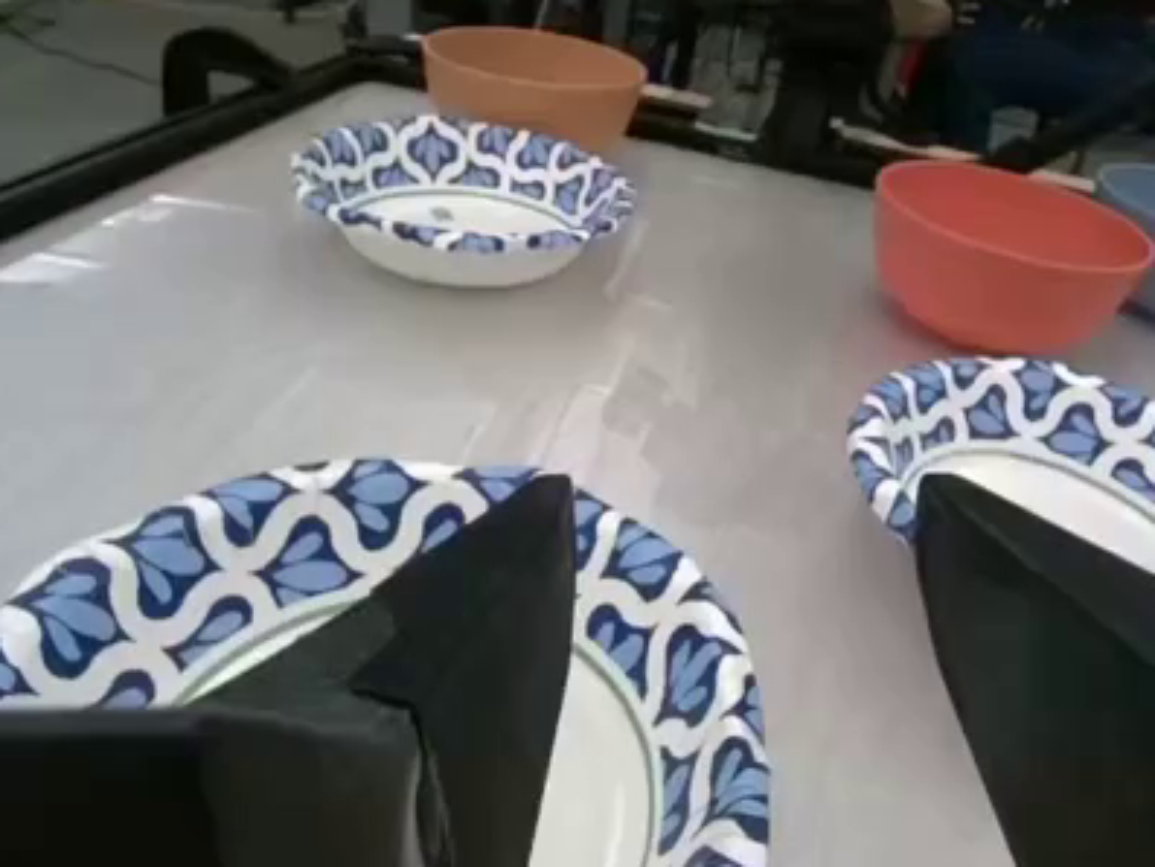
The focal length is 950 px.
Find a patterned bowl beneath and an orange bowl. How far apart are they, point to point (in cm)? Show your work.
Patterned bowl beneath: pixel (161, 606), depth ≈ 26.5 cm
Orange bowl: pixel (1013, 263), depth ≈ 49.6 cm
Gap across the image ≈ 35.0 cm
Depth gap = 49.6 - 26.5 = 23.1 cm
Total distance = sqrt(gap across the image^2 + depth gap^2) = sqrt(35.0^2 + 23.1^2) = 41.9 cm
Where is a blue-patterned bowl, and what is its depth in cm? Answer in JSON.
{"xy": [1098, 455], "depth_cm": 45.7}
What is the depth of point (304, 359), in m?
0.429
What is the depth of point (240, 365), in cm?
41.6
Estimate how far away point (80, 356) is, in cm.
39.6
